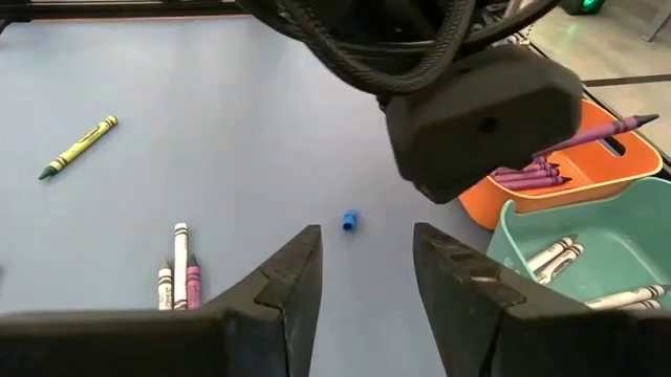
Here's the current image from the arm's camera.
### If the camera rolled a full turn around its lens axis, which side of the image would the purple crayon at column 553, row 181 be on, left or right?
right

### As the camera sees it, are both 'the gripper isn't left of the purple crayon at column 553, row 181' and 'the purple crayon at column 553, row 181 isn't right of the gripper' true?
no

